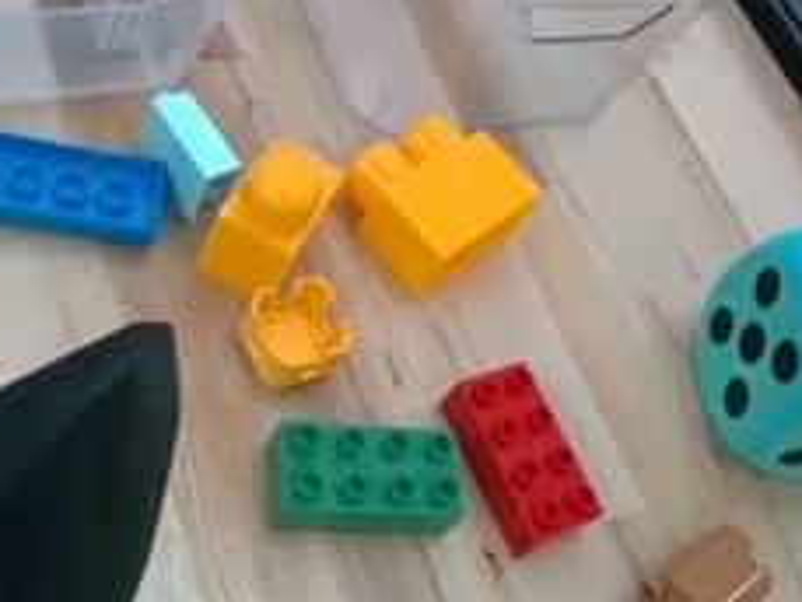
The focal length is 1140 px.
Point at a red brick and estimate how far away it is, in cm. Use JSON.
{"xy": [527, 453], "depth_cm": 41.4}
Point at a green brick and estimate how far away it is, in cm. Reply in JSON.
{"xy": [369, 470], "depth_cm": 38.7}
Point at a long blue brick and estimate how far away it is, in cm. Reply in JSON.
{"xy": [22, 180], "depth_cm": 40.8}
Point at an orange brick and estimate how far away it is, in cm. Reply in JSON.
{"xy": [443, 197], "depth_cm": 45.6}
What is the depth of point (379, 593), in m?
0.384
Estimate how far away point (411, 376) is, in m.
0.439
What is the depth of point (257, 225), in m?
0.405
